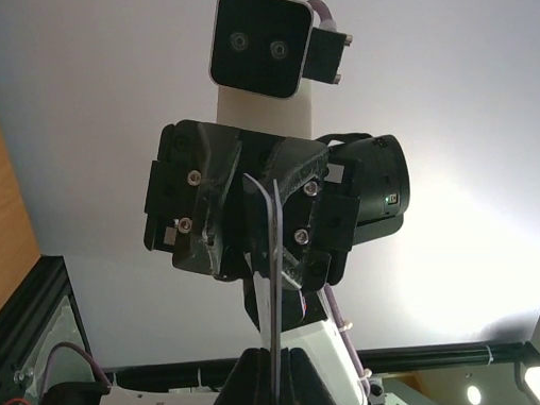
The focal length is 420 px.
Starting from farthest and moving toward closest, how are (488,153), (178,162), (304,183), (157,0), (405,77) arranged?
(488,153) → (405,77) → (157,0) → (178,162) → (304,183)

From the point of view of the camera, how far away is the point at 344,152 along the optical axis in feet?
0.903

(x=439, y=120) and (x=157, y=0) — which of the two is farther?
(x=439, y=120)

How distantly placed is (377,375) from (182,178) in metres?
0.841

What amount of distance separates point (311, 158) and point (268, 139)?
3.4cm

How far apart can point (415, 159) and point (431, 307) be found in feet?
1.073

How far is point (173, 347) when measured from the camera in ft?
2.736

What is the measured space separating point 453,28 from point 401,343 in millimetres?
612

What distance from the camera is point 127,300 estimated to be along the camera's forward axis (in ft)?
2.529

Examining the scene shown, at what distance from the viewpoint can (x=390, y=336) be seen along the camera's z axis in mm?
860

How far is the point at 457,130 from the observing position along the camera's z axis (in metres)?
0.672

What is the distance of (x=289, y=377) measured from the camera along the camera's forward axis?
0.075 m

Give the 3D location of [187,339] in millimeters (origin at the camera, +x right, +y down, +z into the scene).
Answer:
(-167, 278, 828)

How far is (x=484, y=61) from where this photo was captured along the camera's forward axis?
629mm

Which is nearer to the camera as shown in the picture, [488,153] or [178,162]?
[178,162]

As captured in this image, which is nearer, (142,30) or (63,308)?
(142,30)

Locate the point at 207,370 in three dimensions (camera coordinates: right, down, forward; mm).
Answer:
(-126, 341, 826)

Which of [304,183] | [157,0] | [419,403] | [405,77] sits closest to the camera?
[304,183]

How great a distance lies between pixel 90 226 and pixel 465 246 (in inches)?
26.41

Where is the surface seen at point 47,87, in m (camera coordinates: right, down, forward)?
(-0.319, -0.164, 0.595)

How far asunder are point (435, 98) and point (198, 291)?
525 mm

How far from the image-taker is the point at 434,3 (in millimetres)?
591

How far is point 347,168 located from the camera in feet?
0.686
